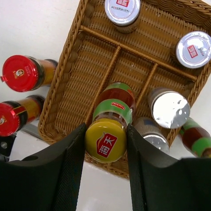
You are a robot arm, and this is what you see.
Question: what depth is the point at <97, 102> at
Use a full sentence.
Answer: Seen from the camera, the point at <97, 102> lies at a depth of 7.5 in.

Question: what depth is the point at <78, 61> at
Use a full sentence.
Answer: Seen from the camera, the point at <78, 61> lies at a depth of 16.7 in.

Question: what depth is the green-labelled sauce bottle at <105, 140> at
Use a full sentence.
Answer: Seen from the camera, the green-labelled sauce bottle at <105, 140> lies at a depth of 4.9 in.

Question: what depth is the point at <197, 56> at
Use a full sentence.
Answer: Seen from the camera, the point at <197, 56> lies at a depth of 11.4 in.

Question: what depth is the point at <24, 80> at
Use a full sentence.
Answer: Seen from the camera, the point at <24, 80> lies at a depth of 12.3 in.

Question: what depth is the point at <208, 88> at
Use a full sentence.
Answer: Seen from the camera, the point at <208, 88> lies at a depth of 15.4 in.

